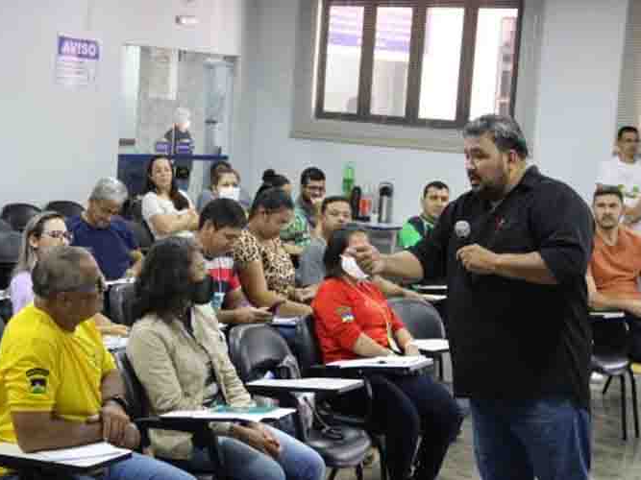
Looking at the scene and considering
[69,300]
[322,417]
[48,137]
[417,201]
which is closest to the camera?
[69,300]

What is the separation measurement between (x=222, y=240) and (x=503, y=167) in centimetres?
212

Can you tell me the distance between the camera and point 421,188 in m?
10.9

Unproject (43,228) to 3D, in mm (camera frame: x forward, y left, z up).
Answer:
(5018, 1182, 47)

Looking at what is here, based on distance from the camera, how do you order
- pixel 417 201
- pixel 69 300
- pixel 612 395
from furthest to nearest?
pixel 417 201 > pixel 612 395 > pixel 69 300

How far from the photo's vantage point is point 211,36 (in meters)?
10.8

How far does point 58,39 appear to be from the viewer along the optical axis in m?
9.02

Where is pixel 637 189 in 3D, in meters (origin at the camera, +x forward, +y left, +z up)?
(9.63, -2.57, 0.41)

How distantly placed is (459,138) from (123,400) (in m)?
7.49

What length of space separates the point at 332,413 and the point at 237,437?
98 centimetres

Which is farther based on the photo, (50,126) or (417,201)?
(417,201)

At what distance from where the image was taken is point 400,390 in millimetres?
5070

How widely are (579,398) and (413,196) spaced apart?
7.46 metres

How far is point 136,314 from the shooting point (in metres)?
4.09

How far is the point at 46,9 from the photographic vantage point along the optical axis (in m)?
8.89

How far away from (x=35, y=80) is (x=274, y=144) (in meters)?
3.27

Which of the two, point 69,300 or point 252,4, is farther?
point 252,4

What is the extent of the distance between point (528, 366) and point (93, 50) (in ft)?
22.0

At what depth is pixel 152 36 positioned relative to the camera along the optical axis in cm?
998

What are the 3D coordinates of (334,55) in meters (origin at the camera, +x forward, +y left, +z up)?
(11.38, -0.14, 1.78)

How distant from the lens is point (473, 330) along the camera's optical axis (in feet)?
11.4

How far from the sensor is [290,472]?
4.16 meters

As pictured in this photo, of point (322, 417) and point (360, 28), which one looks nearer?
point (322, 417)
